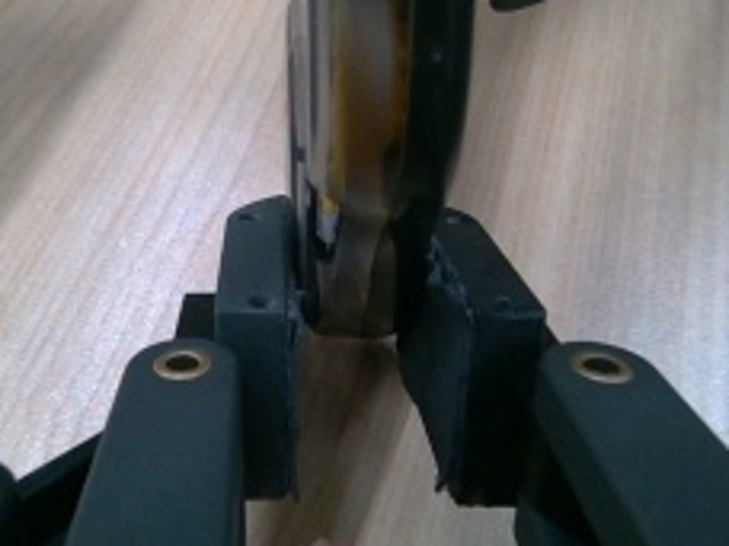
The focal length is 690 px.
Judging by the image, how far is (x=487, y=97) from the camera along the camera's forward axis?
146 mm

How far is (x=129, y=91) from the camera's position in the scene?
0.446ft

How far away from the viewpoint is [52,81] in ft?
0.44

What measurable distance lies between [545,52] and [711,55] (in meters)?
0.04

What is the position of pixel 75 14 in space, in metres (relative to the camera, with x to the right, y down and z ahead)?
(-0.064, -0.058, 0.145)

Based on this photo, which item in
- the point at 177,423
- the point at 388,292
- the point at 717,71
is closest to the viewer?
the point at 177,423

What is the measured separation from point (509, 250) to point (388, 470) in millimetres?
46

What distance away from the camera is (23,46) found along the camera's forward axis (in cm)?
13.9

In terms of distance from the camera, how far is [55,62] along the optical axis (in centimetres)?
13.8

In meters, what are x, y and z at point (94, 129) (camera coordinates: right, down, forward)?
(-0.053, -0.028, 0.130)

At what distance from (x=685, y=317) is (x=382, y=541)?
0.07 m

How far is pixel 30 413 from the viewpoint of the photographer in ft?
0.33

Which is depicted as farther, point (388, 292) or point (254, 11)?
point (254, 11)

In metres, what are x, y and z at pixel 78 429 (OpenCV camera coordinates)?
(-0.044, 0.024, 0.102)

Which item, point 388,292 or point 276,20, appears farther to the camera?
point 276,20

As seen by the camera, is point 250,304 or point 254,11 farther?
point 254,11

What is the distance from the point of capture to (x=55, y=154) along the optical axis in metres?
0.13

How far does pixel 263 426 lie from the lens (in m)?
0.07

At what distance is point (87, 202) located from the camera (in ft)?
0.40

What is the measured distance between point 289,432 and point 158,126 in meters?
0.08

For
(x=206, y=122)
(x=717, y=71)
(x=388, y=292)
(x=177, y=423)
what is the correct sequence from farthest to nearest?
(x=717, y=71), (x=206, y=122), (x=388, y=292), (x=177, y=423)

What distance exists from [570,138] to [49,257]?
0.10 metres

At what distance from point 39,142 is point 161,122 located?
0.94 inches
